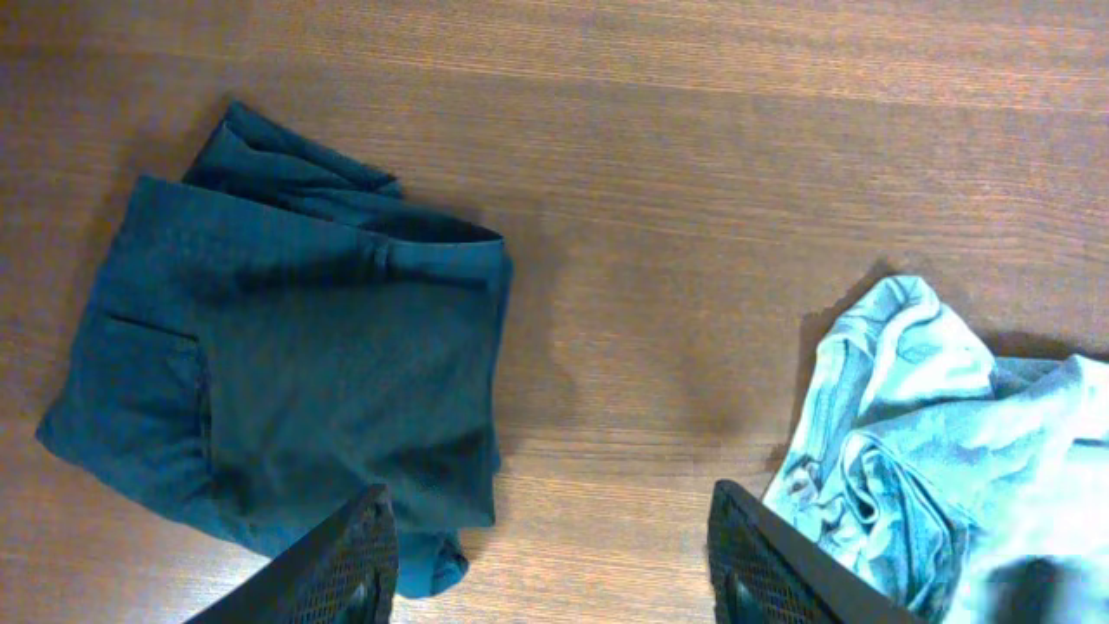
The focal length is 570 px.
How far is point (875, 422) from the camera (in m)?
0.37
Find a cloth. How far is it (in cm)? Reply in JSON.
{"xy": [941, 482], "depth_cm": 36.9}
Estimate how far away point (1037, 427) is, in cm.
37.3
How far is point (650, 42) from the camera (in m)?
0.40
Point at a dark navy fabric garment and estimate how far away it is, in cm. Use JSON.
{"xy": [279, 383], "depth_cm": 31.8}
